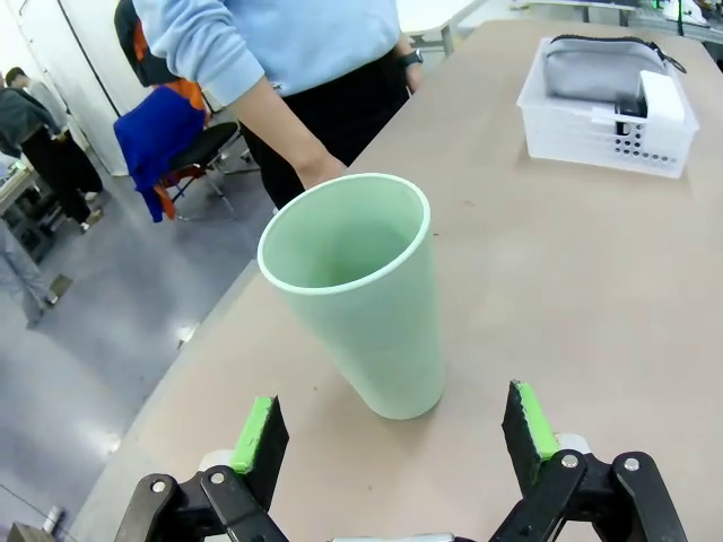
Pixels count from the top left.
[INFO] camera proximity the grey pouch located at (593, 70) vs the spot at pixel (104, 420): The grey pouch located at (593, 70).
[INFO] camera proximity the spot at pixel (68, 230) vs the spot at pixel (81, 282): The spot at pixel (81, 282).
[INFO] camera proximity the spot at pixel (438, 73) vs the spot at pixel (551, 44): The spot at pixel (551, 44).
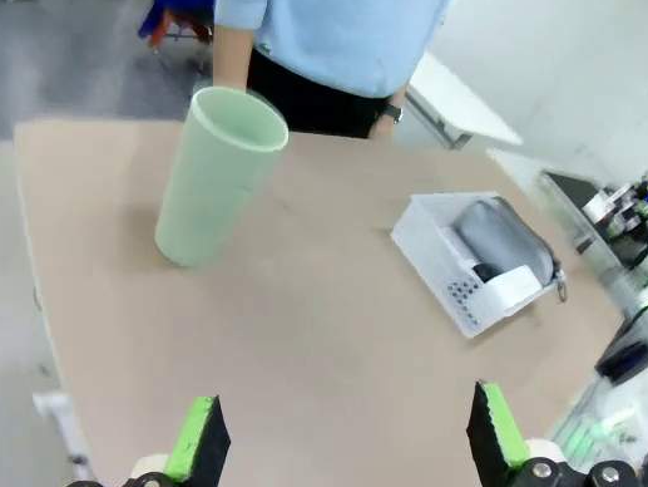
[INFO] camera proximity the cup located at (214, 180) vs the spot at pixel (28, 382): The cup located at (214, 180).
[INFO] camera proximity the spot at pixel (134, 26) vs the spot at pixel (394, 319): The spot at pixel (394, 319).
[INFO] camera proximity the spot at pixel (68, 340) vs the spot at pixel (169, 197): The spot at pixel (68, 340).
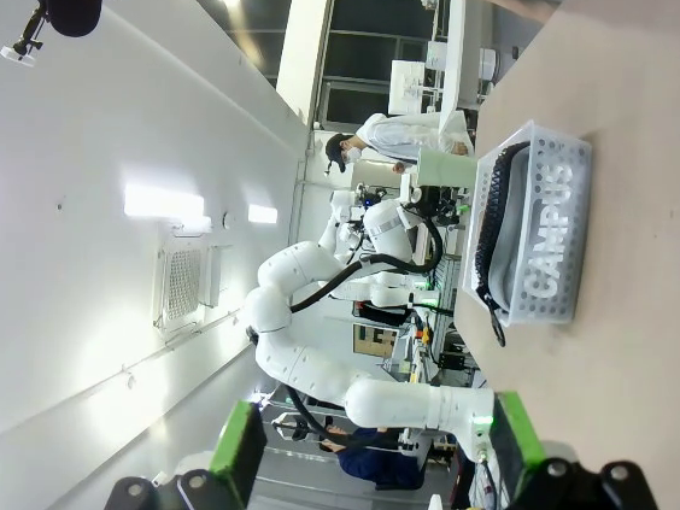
[INFO] camera proximity the spot at pixel (408, 88) vs the basket located at (551, 288): The basket located at (551, 288).
[INFO] camera proximity the spot at pixel (33, 485) vs the spot at pixel (273, 121): The spot at pixel (33, 485).
[INFO] camera proximity the spot at pixel (86, 181) vs the spot at pixel (432, 368): The spot at pixel (86, 181).
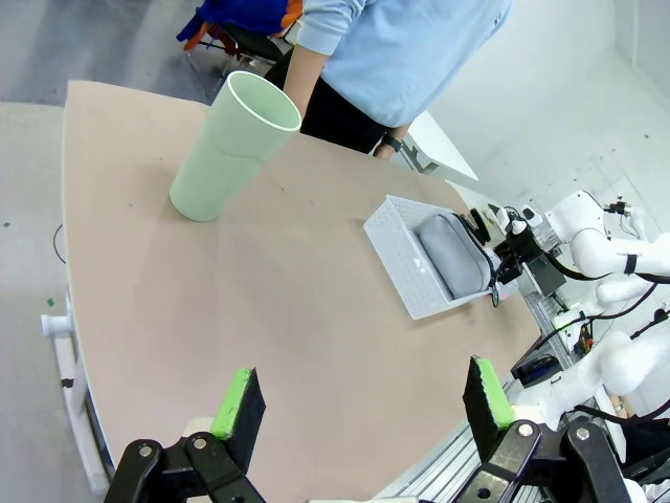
[INFO] camera proximity the spot at pixel (244, 243) vs the spot at pixel (532, 91): The spot at pixel (244, 243).
[INFO] camera proximity the basket located at (403, 263) vs the cup located at (232, 147): The cup.
[INFO] camera proximity the spot at pixel (550, 482) vs the spot at pixel (117, 225): The spot at pixel (550, 482).
